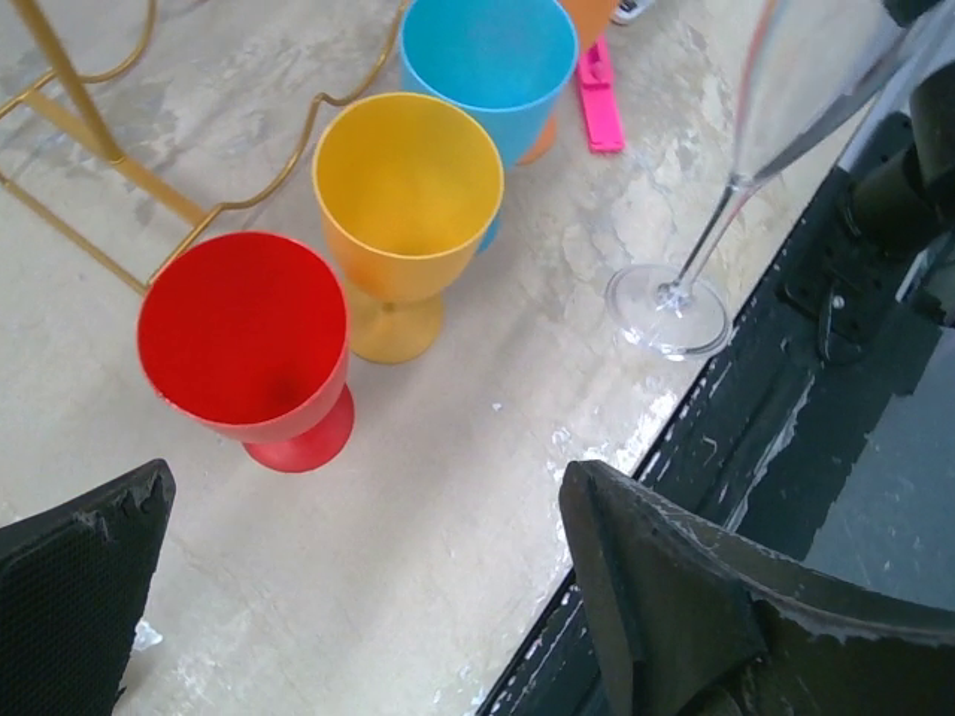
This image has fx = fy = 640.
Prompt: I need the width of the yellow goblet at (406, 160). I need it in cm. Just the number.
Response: 7.8

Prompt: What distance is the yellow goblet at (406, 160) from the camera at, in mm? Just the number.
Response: 324

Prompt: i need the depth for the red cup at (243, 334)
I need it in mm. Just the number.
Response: 315

